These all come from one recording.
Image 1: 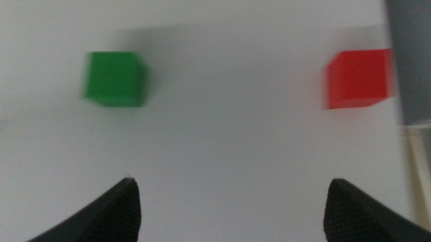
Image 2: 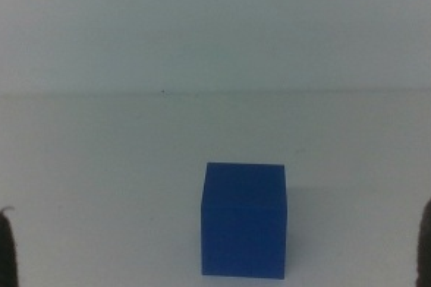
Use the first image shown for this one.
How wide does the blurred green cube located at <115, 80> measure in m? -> 0.069
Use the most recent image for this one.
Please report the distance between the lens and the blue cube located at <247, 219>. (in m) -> 0.384
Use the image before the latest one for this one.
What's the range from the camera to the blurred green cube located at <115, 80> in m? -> 0.319
